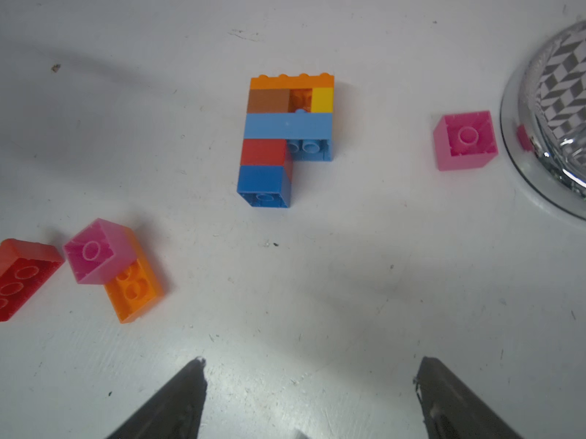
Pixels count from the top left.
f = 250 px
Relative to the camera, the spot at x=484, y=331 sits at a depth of 15.4 cm.
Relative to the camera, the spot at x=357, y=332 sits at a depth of 16.4 cm.
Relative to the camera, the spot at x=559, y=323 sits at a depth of 15.0 cm.
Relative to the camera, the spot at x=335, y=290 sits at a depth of 17.3 cm.
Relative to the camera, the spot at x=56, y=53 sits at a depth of 26.9 cm.
